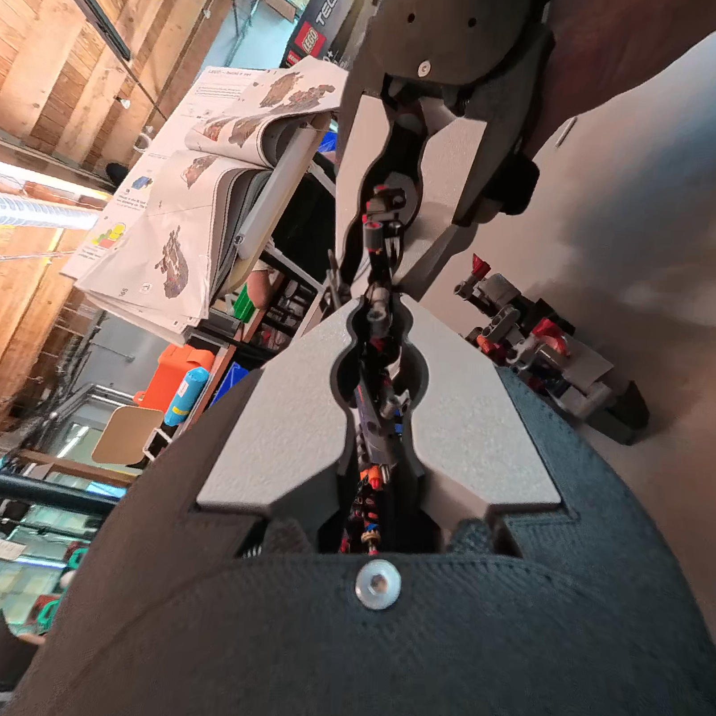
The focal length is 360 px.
**Question:** Which of the open instruction booklet at [213, 185] or the long black lego assembly at [372, 412] is the shorter distance from the camera?
**Answer:** The long black lego assembly

**Question:** The spot at [257, 186] is it farther from camera than the grey table at [671, 208]? (yes/no)
**Answer:** Yes

**Question:** What's the depth of the spot at [688, 467] in this frame? [inches]
**Answer:** Roughly 4.9 in

**Question:** Estimate how far from the lens the spot at [391, 222] is. [inches]
**Answer:** Roughly 5.8 in

**Question:** How far away from the viewer does the spot at [349, 538] sit? [inches]
**Answer:** Roughly 8.3 in

**Question:** quick check: the spot at [444, 14] or the spot at [140, 428] closer to cam?
**Answer:** The spot at [444, 14]

**Question:** what is distance of the spot at [319, 484] to the camera
[inches]
**Answer:** Roughly 2.8 in

